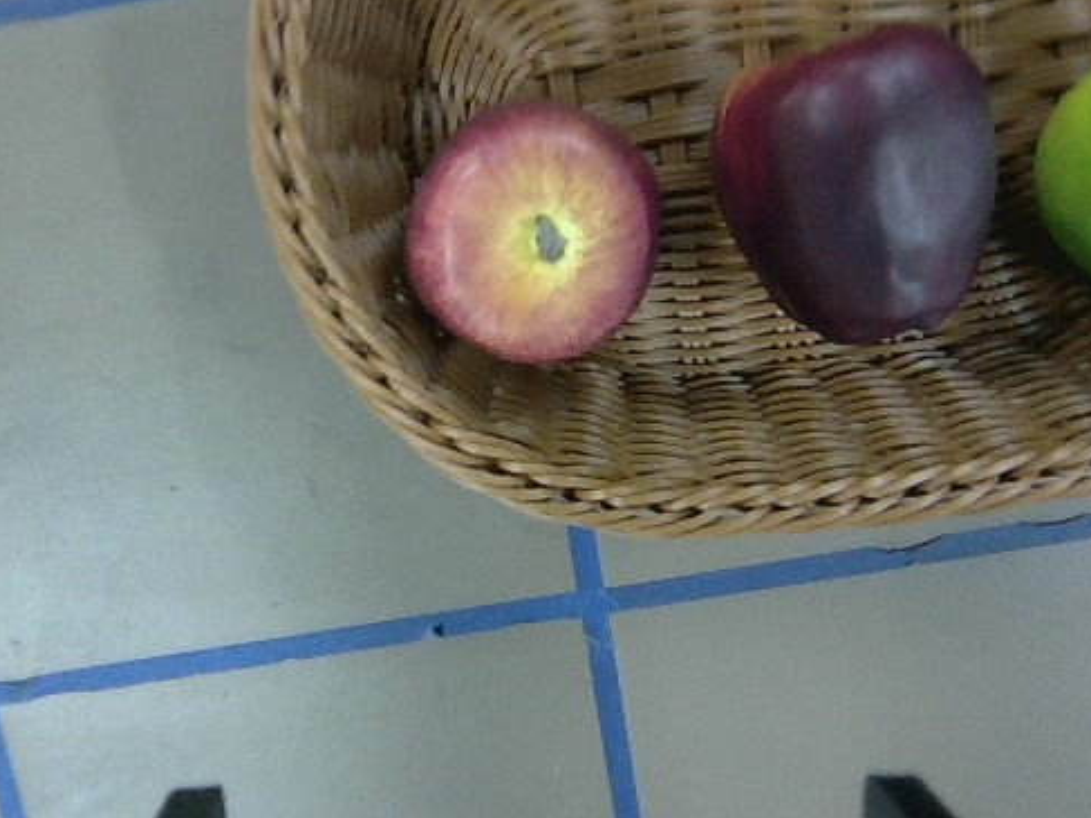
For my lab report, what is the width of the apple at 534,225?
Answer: Around 6.9 centimetres
